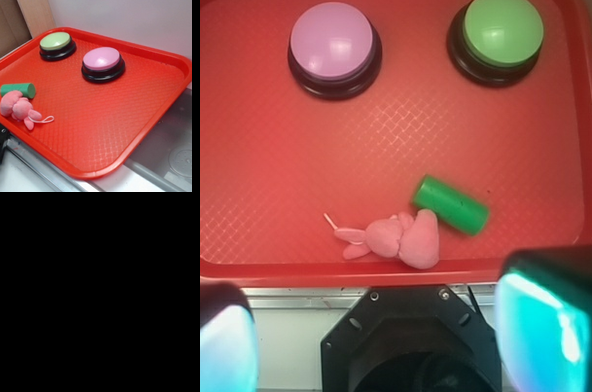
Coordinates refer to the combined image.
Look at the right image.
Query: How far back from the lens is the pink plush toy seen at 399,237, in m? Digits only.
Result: 0.267
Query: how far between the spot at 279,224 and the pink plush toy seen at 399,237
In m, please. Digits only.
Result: 0.111
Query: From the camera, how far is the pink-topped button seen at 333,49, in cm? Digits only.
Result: 26.3
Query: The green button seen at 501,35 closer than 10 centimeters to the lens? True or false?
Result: False
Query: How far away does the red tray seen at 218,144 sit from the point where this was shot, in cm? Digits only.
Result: 28.7
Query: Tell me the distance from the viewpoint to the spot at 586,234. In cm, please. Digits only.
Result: 29.6
